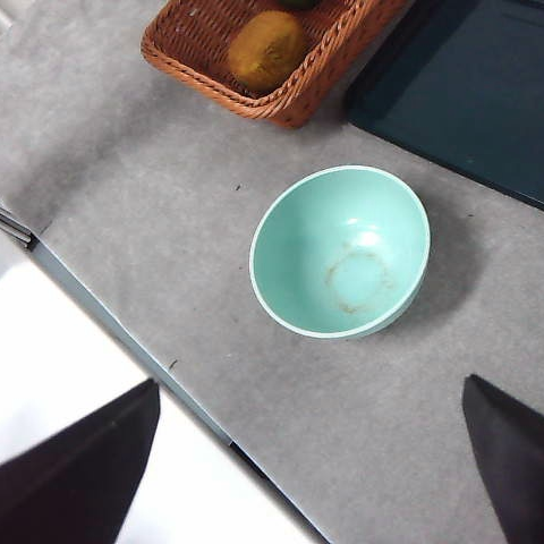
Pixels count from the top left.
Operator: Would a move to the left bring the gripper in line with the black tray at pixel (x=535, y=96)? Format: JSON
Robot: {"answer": false}
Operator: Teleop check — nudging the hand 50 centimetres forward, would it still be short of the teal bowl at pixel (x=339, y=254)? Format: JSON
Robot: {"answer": false}
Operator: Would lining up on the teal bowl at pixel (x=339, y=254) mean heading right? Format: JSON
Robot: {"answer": true}
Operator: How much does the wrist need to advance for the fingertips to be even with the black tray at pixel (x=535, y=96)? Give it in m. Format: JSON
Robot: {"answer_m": 0.289}
